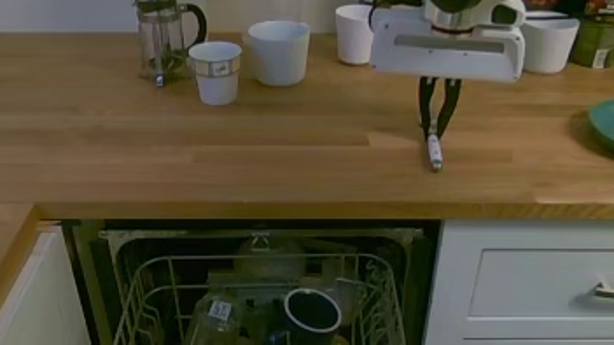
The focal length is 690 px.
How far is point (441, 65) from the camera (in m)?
0.911
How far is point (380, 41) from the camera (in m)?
0.902
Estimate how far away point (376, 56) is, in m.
0.915
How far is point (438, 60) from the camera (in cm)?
90.7
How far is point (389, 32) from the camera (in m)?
0.893
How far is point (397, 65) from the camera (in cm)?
91.9
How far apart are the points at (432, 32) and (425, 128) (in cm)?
14.1
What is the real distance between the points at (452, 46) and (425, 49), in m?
0.033
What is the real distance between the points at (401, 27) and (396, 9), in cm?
2.4
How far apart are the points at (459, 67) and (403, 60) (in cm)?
7.3
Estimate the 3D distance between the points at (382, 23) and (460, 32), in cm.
9.9
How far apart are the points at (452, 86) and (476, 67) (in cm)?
4.2
